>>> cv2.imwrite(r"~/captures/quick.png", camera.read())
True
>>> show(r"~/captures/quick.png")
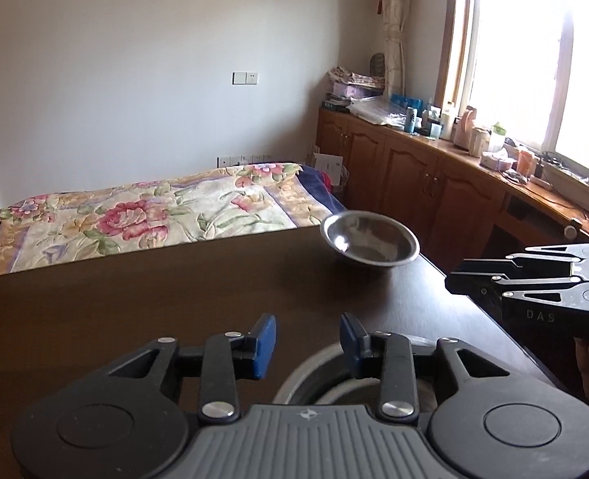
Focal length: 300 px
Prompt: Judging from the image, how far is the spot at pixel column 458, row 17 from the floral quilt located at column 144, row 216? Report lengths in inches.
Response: 77.8 inches

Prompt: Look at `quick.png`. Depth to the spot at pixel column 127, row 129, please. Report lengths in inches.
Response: 64.1 inches

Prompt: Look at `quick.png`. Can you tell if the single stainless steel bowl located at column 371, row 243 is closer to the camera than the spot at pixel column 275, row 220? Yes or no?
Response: Yes

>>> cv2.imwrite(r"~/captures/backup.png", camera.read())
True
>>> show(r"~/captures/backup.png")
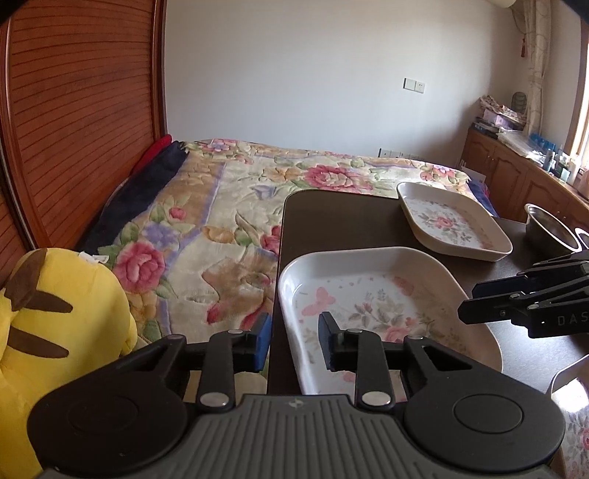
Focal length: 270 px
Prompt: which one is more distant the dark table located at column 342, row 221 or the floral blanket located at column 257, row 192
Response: The floral blanket

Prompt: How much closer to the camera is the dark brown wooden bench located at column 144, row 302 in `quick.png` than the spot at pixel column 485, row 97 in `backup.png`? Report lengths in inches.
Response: 48.5 inches

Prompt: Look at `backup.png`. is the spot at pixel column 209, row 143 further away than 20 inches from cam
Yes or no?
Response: Yes

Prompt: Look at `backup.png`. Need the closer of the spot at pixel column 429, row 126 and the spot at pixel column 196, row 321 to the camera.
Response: The spot at pixel column 196, row 321

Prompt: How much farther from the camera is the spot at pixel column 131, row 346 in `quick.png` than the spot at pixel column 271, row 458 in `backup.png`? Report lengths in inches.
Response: 7.8 inches

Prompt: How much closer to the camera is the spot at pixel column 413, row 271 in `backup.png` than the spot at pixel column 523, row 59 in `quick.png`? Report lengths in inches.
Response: 34.9 inches

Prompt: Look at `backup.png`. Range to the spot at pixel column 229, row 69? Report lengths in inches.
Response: 58.7 inches

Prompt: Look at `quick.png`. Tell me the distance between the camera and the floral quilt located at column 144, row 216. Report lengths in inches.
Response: 38.3 inches

